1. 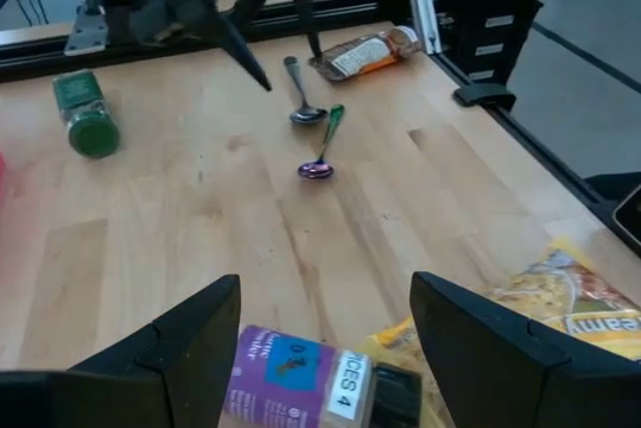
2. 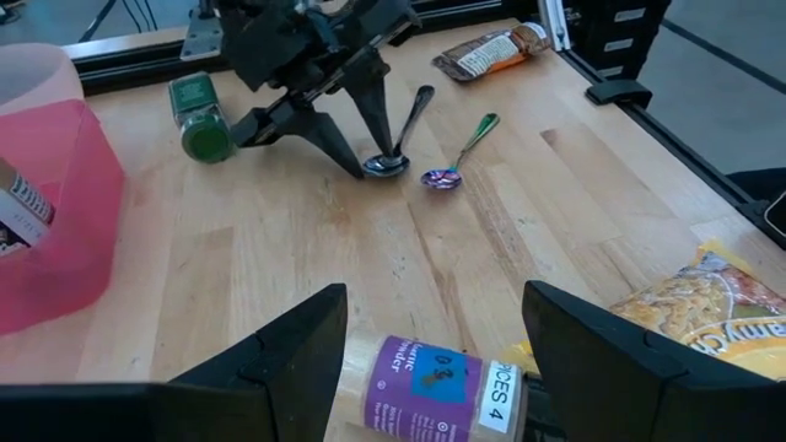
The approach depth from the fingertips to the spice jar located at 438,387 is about 0.045 m.
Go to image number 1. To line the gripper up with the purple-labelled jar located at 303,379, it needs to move 0.003 m to the left.
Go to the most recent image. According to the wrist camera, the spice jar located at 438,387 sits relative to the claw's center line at 0.073 m down.
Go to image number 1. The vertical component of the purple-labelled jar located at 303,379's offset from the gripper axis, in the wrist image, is 0.075 m down.
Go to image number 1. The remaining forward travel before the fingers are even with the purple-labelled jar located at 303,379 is 0.044 m.
